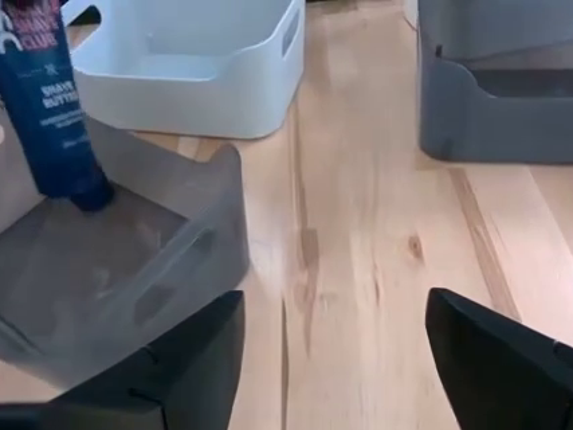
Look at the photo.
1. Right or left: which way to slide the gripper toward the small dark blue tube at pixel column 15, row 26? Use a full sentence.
The lateral correction needed for the small dark blue tube at pixel column 15, row 26 is to the left.
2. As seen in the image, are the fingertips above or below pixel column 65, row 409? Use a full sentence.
In the image, the fingertips are above pixel column 65, row 409.
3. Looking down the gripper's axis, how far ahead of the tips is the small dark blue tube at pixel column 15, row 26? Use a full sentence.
The gripper's remaining advance to be level with the small dark blue tube at pixel column 15, row 26 is 9.7 centimeters.
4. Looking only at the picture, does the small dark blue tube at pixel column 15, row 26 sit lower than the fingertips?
No.
